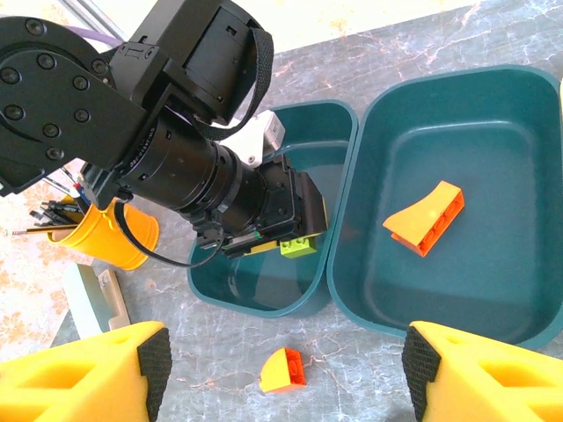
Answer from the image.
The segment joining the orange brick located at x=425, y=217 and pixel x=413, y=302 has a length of 7.7 cm.
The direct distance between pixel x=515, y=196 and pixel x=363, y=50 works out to 30.3 cm.
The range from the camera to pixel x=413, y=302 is 30.5 cm.
